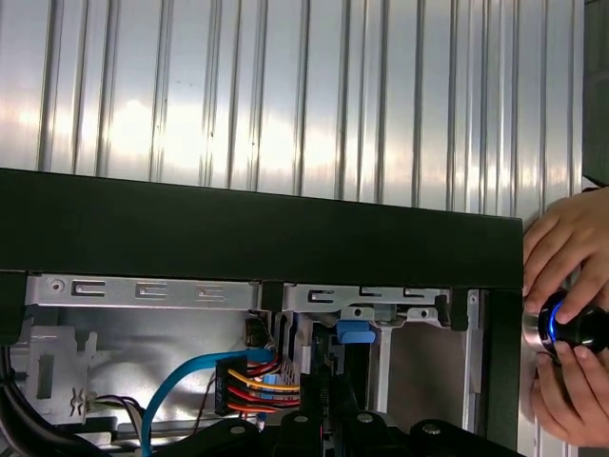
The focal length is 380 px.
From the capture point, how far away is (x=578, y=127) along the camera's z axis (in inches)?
16.68

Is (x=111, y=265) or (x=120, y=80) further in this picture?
(x=120, y=80)

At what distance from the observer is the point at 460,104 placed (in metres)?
0.385

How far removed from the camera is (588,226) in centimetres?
37.6

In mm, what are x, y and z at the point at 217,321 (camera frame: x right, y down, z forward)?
(-72, 73, 312)

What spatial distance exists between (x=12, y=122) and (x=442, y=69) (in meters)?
0.382

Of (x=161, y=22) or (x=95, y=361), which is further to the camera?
(x=161, y=22)

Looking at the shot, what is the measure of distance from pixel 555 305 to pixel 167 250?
391 millimetres

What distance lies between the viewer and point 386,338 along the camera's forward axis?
0.605 ft

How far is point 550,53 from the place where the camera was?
417mm

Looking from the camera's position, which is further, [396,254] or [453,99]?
[453,99]

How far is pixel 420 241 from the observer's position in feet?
0.560

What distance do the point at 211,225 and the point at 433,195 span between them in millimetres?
281

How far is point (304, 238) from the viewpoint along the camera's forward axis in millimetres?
156

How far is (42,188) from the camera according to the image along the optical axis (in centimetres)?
13.1

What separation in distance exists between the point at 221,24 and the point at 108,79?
0.347 ft

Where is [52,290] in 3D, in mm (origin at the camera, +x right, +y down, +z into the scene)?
(-91, 21, 135)
